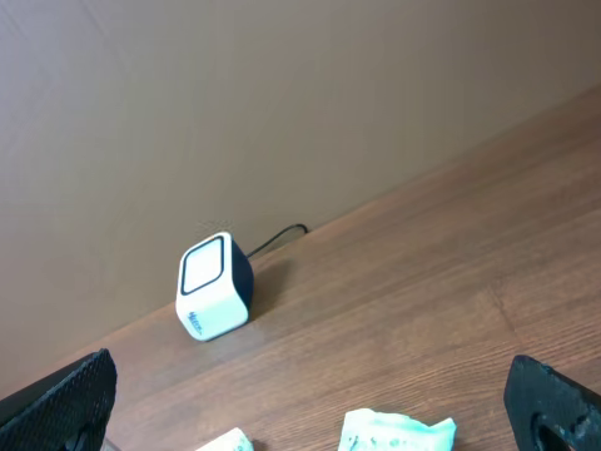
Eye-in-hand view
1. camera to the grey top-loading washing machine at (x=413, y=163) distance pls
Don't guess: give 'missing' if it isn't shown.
missing
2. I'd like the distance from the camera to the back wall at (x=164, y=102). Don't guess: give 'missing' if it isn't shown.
56 cm.
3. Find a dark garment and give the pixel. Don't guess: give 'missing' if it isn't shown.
missing
